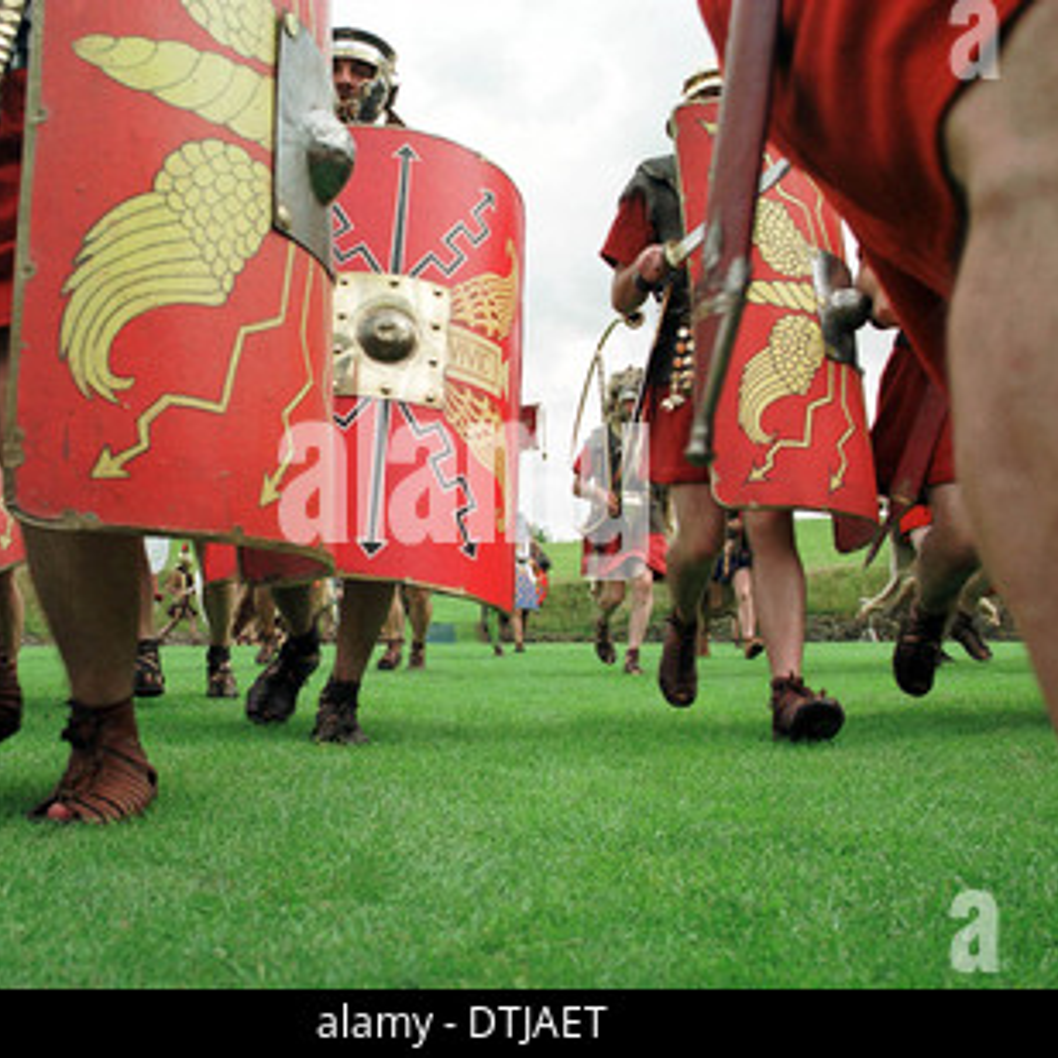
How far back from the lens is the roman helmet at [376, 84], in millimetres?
about 2870 millimetres
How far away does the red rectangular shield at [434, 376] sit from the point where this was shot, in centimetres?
about 259.3 centimetres
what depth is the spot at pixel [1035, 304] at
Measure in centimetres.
about 96.0 centimetres
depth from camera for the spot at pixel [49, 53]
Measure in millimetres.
about 1650 millimetres
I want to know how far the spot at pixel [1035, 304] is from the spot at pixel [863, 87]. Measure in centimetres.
about 24.9 centimetres
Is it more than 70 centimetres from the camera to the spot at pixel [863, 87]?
yes
